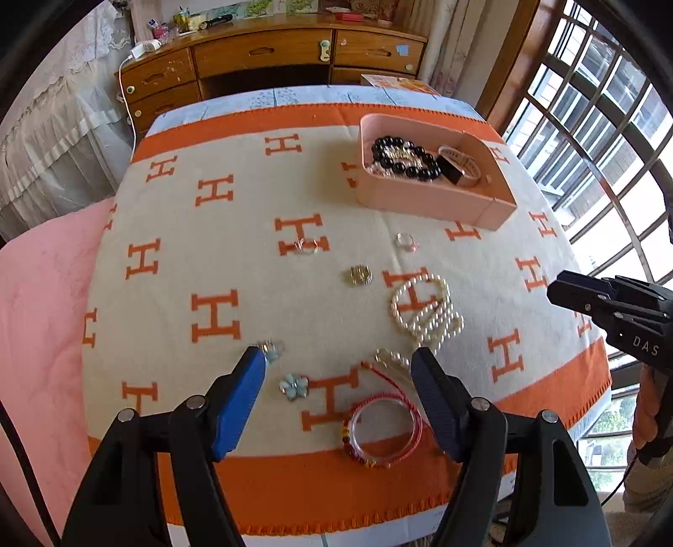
How far is the spot at pixel [460, 159] away from the spot at pixel [426, 219] in millimetres? Answer: 132mm
How far is the spot at pixel [467, 255] away from the spot at pixel [531, 189] in millimetres? Answer: 238mm
How far is the spot at pixel [429, 166] away from the spot at pixel [306, 407] in millimetres? Answer: 292mm
Looking at this photo, would you say the spot at pixel [325, 404] is nearer to the camera than the spot at pixel [460, 159]? Reply YES or NO. Answer: YES
Is the camera more than 130mm away from the spot at pixel [429, 166]? Reply YES or NO. Answer: YES
camera to the spot at pixel [531, 189] distance pls
Measure in millimetres. Answer: 315mm
How far is the spot at pixel [306, 407] from me, looking through this camera in millimetres? Answer: 181mm
What depth does the camera see the spot at pixel [467, 255] at in millimetres? Answer: 246mm
